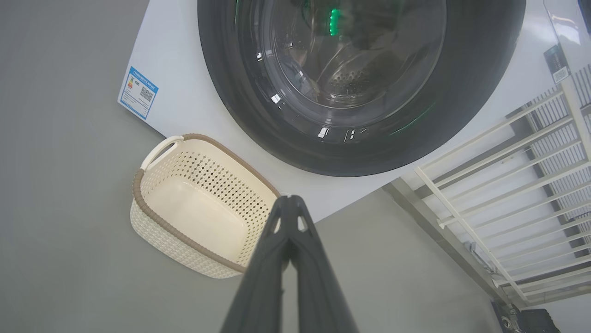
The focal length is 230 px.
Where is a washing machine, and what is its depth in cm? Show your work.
Location: (339, 88)
Endpoints: (129, 110), (513, 110)
Size in pixels = 513 − 129 = 384 px
Real size ≈ 80.8 cm
Depth = focal length × real size ÷ size in pixels = 230 × 80.8 ÷ 384 = 48.4 cm
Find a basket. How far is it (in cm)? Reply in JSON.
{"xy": [204, 198], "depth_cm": 58.2}
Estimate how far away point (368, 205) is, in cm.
124.7
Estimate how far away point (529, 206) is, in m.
1.567
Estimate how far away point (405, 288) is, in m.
1.052
